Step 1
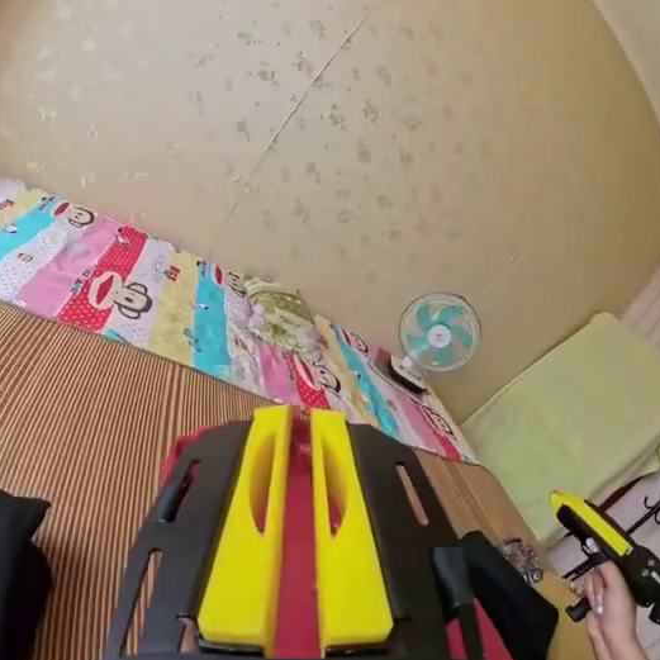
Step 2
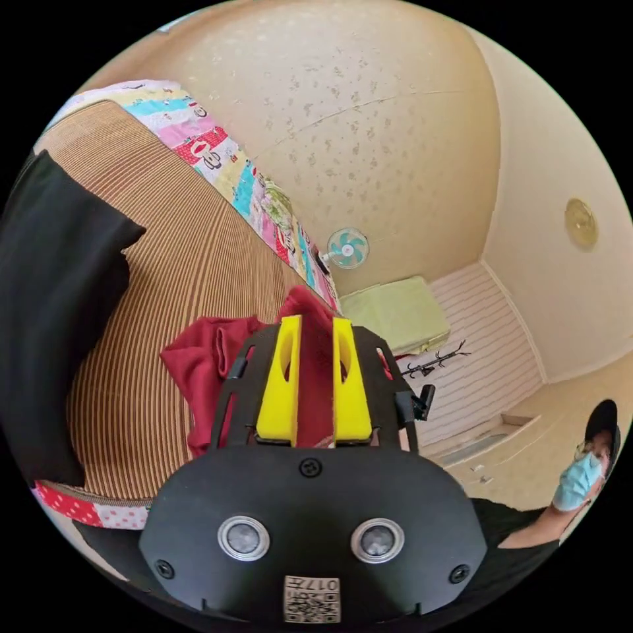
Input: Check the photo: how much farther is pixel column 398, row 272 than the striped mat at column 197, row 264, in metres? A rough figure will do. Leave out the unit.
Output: 2.33
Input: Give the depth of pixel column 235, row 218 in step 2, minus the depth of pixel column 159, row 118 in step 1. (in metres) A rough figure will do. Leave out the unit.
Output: -0.69
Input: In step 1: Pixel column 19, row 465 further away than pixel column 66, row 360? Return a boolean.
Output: False
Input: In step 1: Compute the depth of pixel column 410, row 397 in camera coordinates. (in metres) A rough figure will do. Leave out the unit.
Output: 1.85
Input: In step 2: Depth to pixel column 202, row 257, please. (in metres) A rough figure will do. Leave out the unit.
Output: 0.49
